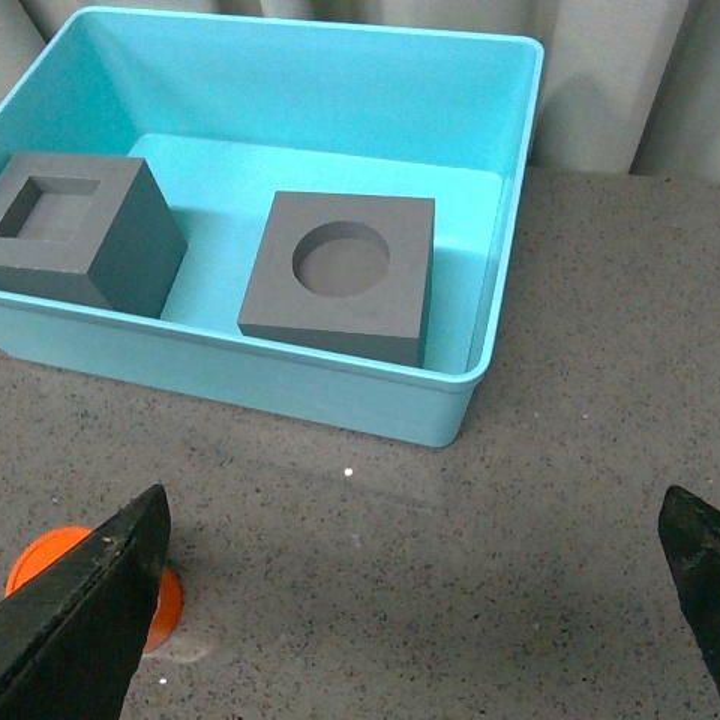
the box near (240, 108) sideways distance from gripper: Left: 9.4 cm.
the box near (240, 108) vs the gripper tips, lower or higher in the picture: Higher.
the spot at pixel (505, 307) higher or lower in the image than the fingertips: Higher.
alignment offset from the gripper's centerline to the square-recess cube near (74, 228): Left: 17.4 cm, down: 3.6 cm.
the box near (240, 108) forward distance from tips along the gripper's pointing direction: 40.8 cm.
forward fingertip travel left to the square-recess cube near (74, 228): 27.0 cm.
